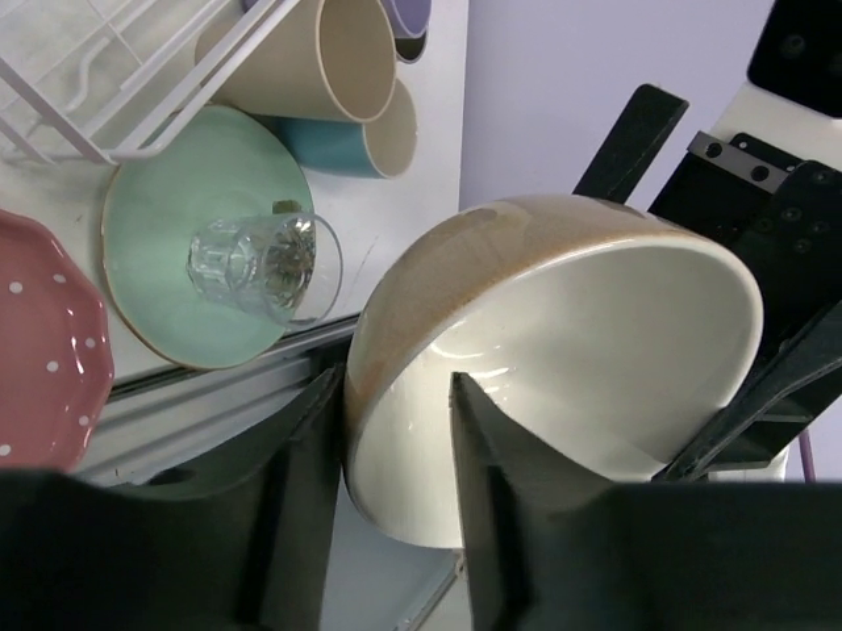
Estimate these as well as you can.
Question: Would you say the claw sits to the right of the pink dotted plate at (57, 364)?
Answer: Yes

Question: Is the mint-green plate at (224, 170) or the cream-beige speckled bowl at (607, 322) located farther from the gripper's fingertips?
Answer: mint-green plate

Question: Which direction, right or left, would a robot push the pink dotted plate at (57, 364) to get it to the light-blue cup?
Answer: right

Question: For the light-blue cup to reach the pink dotted plate at (57, 364), which vertical direction in the image does it need to move?
Answer: down

Question: Tell me whether the cream-beige speckled bowl at (607, 322) has to head closer to the camera or farther from the camera to reach the light-blue cup.
Answer: farther

